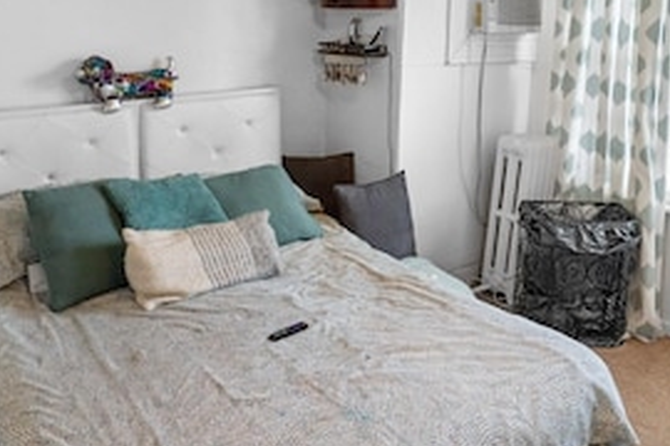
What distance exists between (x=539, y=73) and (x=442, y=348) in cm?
227

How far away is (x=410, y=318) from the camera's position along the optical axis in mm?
2219

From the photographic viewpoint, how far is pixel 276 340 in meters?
2.07

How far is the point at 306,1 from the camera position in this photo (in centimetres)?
337

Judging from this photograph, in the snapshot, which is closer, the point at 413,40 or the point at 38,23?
the point at 38,23

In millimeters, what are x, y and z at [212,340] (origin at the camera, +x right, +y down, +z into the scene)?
(-378, 341, 2062)

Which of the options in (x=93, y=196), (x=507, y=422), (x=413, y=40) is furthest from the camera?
(x=413, y=40)

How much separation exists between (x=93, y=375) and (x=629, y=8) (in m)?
2.86

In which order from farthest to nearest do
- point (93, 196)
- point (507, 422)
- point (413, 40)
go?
point (413, 40) > point (93, 196) > point (507, 422)

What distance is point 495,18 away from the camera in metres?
3.32

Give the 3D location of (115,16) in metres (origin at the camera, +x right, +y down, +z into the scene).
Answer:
(-1.00, -0.94, 2.82)

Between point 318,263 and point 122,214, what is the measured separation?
77 centimetres

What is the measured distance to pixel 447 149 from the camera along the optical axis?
352 cm

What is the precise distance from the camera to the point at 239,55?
3230 mm

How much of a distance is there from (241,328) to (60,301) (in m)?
0.63

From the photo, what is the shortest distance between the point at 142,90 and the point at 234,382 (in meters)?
1.59

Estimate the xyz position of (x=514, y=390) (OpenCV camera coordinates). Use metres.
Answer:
(0.47, 0.42, 1.85)

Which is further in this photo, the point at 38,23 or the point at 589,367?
the point at 38,23

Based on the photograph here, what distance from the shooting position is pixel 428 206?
11.6 feet

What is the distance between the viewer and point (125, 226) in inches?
96.0

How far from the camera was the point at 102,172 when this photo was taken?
114 inches

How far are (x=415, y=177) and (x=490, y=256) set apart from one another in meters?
0.68

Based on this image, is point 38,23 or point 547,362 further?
point 38,23
